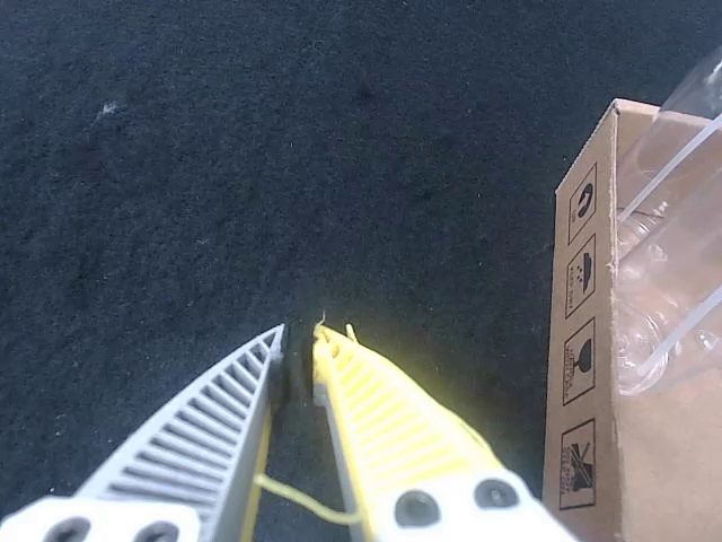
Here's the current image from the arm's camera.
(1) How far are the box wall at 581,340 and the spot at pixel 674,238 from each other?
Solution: 8.5 cm
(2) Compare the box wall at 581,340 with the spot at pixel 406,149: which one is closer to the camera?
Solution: The box wall at 581,340
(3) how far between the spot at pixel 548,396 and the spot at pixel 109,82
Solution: 23.5 cm
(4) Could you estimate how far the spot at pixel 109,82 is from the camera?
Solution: 24.4 cm
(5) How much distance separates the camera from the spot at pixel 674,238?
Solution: 21.3 cm
